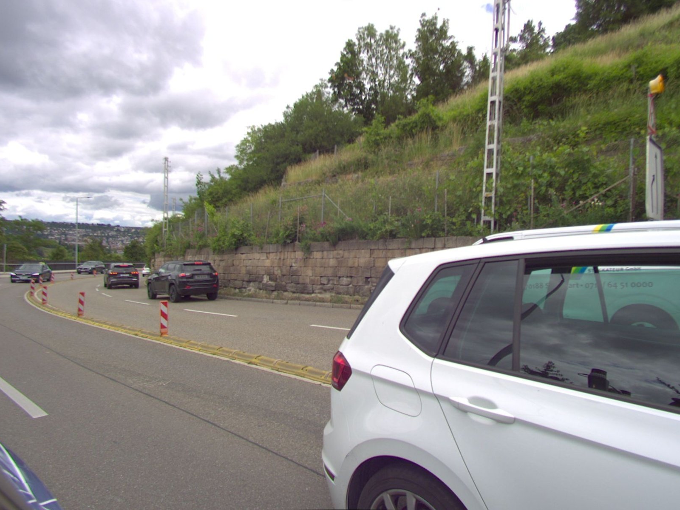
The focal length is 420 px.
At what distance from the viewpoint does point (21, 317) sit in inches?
490

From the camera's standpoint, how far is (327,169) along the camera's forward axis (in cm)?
2265

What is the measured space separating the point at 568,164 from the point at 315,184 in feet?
46.1

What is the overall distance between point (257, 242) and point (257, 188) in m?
16.5

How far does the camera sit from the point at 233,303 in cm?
1658

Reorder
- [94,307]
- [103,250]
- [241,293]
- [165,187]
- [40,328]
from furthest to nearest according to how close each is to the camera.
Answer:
[103,250] > [165,187] > [241,293] > [94,307] > [40,328]

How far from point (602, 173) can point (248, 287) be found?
13324 mm

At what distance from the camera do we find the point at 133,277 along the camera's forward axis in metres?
26.9

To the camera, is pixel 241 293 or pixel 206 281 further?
pixel 241 293

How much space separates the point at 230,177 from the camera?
33.3 meters

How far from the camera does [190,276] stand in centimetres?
1600

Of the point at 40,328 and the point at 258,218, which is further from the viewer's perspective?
the point at 258,218

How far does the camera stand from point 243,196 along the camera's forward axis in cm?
3174

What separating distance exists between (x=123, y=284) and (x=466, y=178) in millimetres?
22540

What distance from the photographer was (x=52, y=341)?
27.3ft

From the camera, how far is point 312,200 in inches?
729

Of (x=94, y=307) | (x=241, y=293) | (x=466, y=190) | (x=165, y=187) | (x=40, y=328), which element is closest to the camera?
(x=40, y=328)

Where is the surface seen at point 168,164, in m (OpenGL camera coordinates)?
(-12.97, 6.68, -32.38)

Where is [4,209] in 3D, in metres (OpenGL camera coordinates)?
(-41.63, 5.51, -53.68)

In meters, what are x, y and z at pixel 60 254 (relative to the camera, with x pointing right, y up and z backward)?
(-41.13, 0.07, -63.48)

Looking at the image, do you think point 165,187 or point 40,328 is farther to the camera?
point 165,187

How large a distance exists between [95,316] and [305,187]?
1280 centimetres

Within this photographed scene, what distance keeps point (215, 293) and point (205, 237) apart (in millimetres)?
7575
